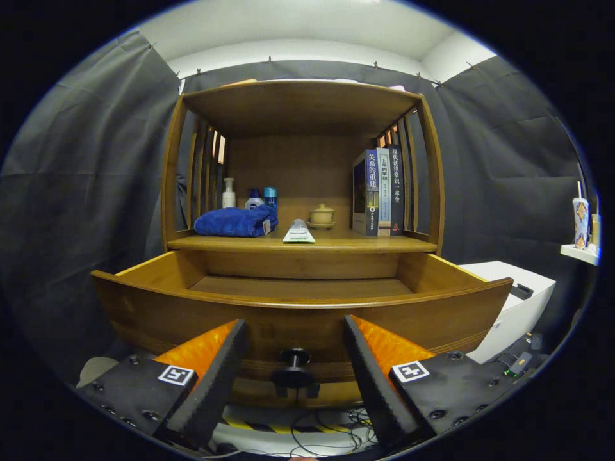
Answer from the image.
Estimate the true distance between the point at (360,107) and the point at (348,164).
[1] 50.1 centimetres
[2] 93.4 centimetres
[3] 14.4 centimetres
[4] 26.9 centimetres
4
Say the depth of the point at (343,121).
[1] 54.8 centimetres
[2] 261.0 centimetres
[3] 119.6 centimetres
1
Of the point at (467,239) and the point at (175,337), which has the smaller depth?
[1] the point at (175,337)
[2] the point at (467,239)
1
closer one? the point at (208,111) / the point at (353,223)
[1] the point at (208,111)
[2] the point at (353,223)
1
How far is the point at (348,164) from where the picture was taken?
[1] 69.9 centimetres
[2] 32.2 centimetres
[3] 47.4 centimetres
1
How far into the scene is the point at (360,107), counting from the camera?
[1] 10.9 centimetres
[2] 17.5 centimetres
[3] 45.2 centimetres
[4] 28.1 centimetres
3
